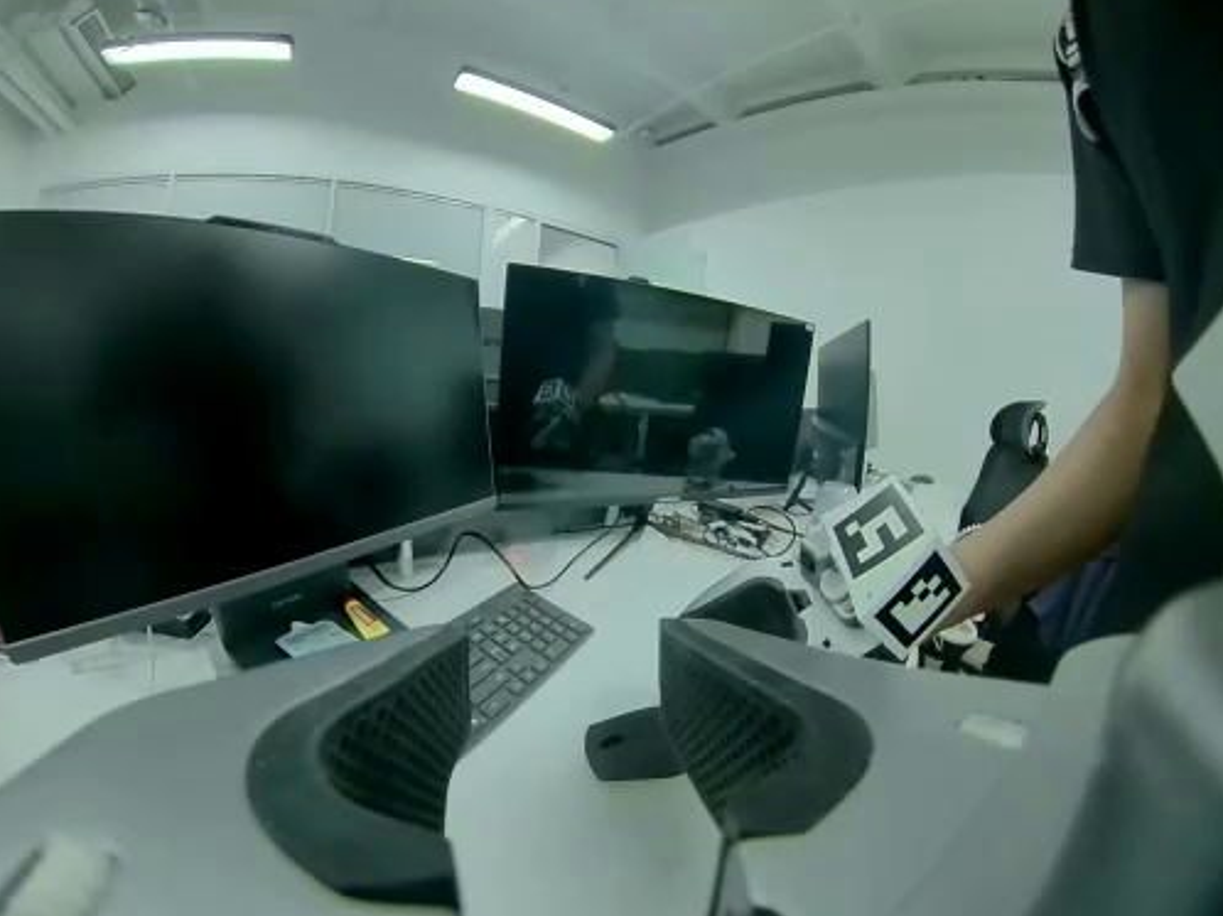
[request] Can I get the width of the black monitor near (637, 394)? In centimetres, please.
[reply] 36.4 centimetres
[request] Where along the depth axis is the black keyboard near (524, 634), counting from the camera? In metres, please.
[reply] 0.405 metres
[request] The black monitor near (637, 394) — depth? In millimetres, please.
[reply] 586 millimetres
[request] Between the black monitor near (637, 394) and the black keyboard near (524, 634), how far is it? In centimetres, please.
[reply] 39.0 centimetres
